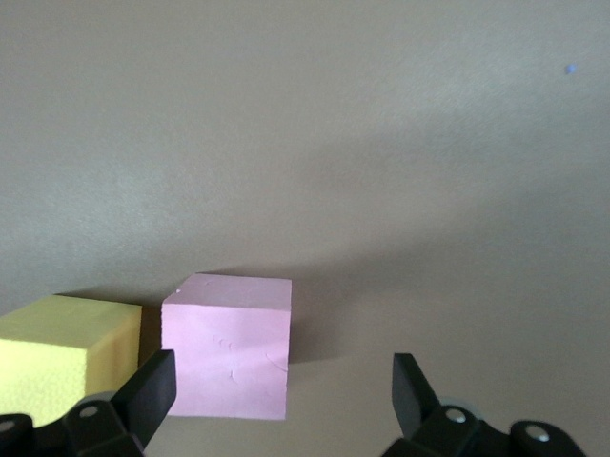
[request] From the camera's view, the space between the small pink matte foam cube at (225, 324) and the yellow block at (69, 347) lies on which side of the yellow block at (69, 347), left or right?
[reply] right
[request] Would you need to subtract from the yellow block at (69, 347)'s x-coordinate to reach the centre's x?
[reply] no
